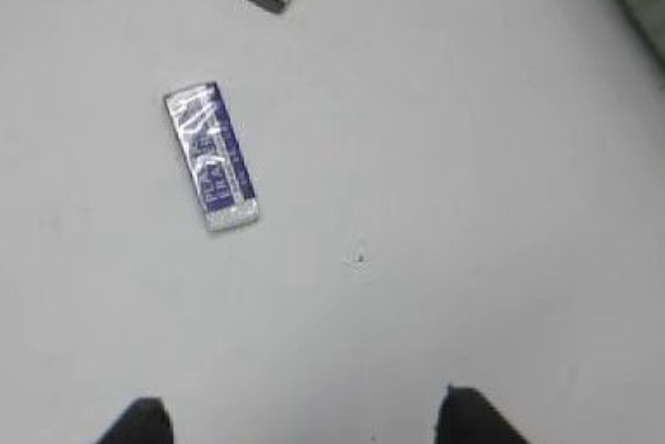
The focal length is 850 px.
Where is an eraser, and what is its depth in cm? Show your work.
Pixel: (213, 156)
Opposite edges: (189, 88), (237, 225)
Apparent size = √((237 - 189)² + (225 - 88)²) = 145 px
Actual size ≈ 5.0 cm
Distance = focal length · actual size / apparent size = 850 · 5.0 / 145 = 29.3 cm
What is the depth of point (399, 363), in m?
0.309
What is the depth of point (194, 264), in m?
0.297
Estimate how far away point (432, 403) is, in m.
0.311
